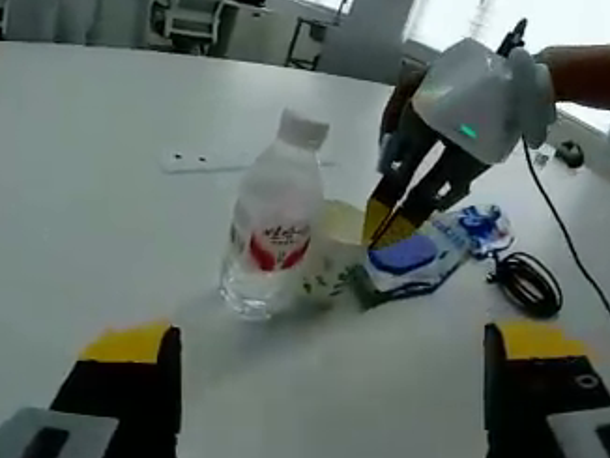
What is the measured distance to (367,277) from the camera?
392 mm

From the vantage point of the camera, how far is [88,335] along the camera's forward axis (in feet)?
0.832

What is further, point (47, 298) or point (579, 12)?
point (579, 12)

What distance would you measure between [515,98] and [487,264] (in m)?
0.373

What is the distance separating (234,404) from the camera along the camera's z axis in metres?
0.254

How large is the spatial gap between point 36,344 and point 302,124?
246mm

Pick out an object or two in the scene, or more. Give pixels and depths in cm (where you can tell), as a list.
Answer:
- coiled black cable (528, 283)
- water bottle (274, 221)
- white table (6, 217): 30.1 cm
- blue packet (405, 255): 45.5 cm

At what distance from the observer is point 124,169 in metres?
0.443

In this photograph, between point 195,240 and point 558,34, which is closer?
point 195,240

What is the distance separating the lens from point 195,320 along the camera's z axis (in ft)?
1.001

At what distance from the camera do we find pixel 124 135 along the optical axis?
1.665 ft

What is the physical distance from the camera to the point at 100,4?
2.803ft

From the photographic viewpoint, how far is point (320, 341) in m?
0.329

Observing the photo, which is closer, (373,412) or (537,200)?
(373,412)

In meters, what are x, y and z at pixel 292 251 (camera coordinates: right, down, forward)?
(-0.009, 0.016, 0.285)

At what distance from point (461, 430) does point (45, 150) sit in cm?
53.3

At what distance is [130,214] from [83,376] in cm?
33.6

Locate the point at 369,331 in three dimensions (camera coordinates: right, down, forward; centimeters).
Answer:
(5.8, 9.6, 35.3)
